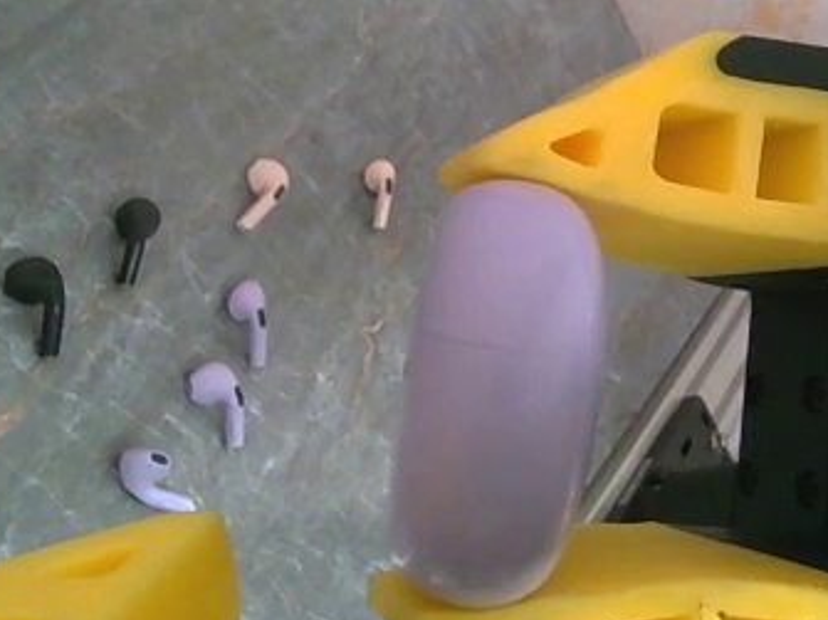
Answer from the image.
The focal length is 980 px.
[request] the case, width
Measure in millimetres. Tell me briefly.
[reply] That'd be about 20mm.
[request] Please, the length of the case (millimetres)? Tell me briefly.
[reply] 44mm, roughly.
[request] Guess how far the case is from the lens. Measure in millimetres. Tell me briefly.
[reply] Roughly 94mm.
